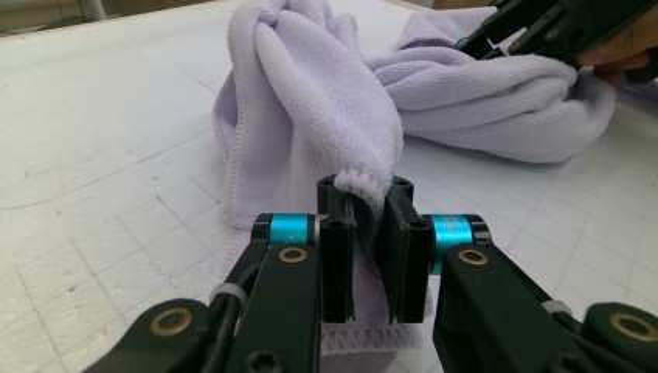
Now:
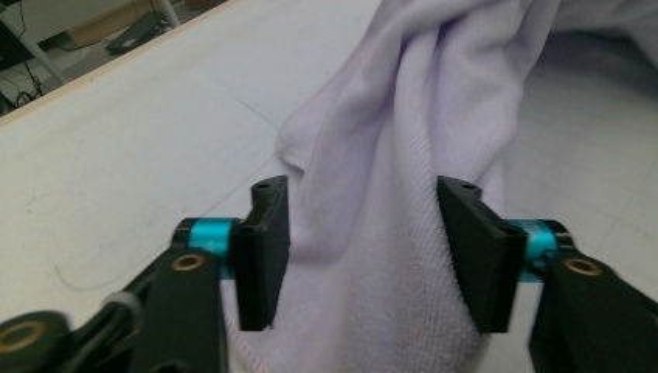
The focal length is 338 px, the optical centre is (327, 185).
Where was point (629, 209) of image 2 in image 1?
[498, 180]
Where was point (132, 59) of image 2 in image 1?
[76, 29]
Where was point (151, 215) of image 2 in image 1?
[90, 153]
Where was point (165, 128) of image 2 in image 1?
[111, 88]
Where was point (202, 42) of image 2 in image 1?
[156, 29]
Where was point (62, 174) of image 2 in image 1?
out of view
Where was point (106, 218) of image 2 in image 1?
[35, 151]
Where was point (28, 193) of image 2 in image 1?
out of view
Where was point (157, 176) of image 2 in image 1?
[100, 124]
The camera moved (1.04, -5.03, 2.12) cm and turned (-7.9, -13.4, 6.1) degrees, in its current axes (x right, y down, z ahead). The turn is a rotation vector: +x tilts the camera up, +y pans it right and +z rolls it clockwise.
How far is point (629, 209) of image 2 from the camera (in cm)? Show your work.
In image 1: (498, 180)
Lens distortion: small
Without the rotation = (498, 180) rotated by (7.9, 13.4, -6.1) degrees = (613, 101)
Parallax in y = 101 - 209 = -108 px
Pixels from centre = 101 - 185 = -84 px
Depth = (focal length * move down - pixels from centre * move ahead) / parallax = (338 * (-5.03) - (-84) * 2.12) / (-108) = (-1700.14 - (-178.08)) / (-108) = -1522.06 / (-108) = 14.1 cm
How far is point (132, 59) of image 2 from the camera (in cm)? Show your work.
In image 1: (76, 29)
Lens distortion: small
Without the rotation = (76, 29) rotated by (7.9, 13.4, -6.1) degrees = (155, 17)
Parallax in y = 17 - 59 = -42 px
Pixels from centre = 17 - 185 = -168 px
Depth = (focal length * move down - pixels from centre * move ahead) / parallax = (338 * (-5.03) - (-168) * 2.12) / (-42) = (-1700.14 - (-356.16)) / (-42) = -1343.98 / (-42) = 32.0 cm
